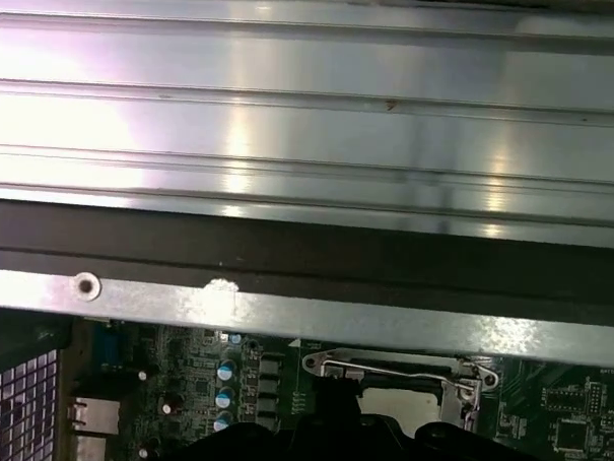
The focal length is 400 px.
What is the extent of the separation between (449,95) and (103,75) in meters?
0.201

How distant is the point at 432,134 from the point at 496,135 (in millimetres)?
36

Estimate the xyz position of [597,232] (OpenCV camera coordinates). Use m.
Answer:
(0.158, 0.001, 0.214)

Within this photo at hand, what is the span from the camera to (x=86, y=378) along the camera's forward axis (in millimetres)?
208

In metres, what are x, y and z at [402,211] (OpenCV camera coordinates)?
(0.056, -0.011, 0.237)

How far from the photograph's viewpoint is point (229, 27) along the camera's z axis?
0.236 meters

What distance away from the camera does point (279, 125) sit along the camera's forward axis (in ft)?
0.782

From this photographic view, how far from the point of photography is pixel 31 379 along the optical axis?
6.78 inches

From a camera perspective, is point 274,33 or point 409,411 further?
point 274,33

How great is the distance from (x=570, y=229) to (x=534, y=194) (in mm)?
27

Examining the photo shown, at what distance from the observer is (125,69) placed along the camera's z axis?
23.6 cm

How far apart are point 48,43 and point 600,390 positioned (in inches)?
14.33

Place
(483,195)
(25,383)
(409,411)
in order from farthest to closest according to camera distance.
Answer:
(483,195) > (409,411) > (25,383)

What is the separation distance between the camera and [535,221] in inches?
8.97

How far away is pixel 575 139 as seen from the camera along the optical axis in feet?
0.735

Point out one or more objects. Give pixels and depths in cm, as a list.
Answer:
- cpu (403, 403): 20.4 cm

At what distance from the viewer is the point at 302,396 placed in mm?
216

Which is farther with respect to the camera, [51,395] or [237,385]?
[237,385]
